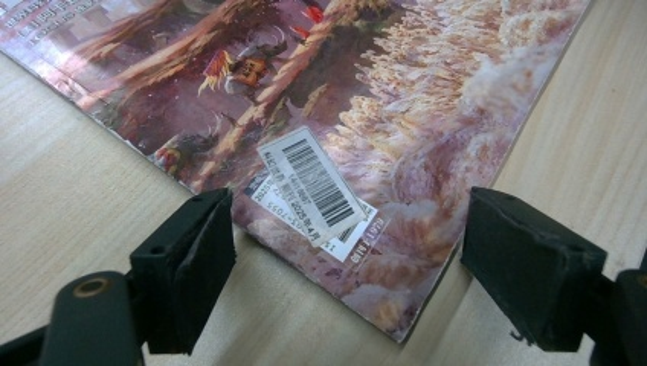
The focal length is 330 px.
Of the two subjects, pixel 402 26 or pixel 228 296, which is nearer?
pixel 228 296

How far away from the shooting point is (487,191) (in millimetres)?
87

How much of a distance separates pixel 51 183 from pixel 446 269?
0.459ft

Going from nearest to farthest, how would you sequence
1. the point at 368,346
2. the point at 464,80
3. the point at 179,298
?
1. the point at 179,298
2. the point at 368,346
3. the point at 464,80

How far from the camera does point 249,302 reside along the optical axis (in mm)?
101

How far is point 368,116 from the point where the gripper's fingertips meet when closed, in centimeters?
3.3

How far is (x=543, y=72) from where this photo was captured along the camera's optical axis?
0.430ft

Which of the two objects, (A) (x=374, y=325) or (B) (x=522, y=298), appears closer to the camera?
(B) (x=522, y=298)

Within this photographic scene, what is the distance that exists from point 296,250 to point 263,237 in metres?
0.012

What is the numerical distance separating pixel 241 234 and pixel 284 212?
0.053 feet

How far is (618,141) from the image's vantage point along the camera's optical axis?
0.122 metres

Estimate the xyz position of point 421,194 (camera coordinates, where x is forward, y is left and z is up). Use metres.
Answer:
(0.111, -0.033, -0.004)

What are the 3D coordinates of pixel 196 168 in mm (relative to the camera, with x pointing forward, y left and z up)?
(114, 44, 5)

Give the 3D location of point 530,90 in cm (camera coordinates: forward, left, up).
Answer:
(12.7, -8.0, 3.6)

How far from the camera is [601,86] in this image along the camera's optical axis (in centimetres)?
13.2

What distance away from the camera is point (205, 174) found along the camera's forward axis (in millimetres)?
113

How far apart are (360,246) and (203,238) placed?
0.050 m

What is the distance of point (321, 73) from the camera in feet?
0.422

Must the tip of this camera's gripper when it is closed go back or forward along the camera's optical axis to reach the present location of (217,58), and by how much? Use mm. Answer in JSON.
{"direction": "forward", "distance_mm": 19}

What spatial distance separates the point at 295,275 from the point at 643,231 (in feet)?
0.376

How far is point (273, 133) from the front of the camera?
0.386 ft

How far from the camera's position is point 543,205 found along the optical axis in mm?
112

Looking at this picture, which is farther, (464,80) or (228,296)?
(464,80)

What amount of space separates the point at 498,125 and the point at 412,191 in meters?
0.042

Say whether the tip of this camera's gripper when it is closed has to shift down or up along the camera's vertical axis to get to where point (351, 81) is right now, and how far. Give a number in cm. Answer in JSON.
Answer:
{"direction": "up", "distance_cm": 4.6}

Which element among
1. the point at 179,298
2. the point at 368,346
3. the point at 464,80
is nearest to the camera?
the point at 179,298

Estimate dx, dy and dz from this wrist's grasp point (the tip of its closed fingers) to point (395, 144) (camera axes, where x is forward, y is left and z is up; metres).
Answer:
(0.003, -0.016, 0.021)
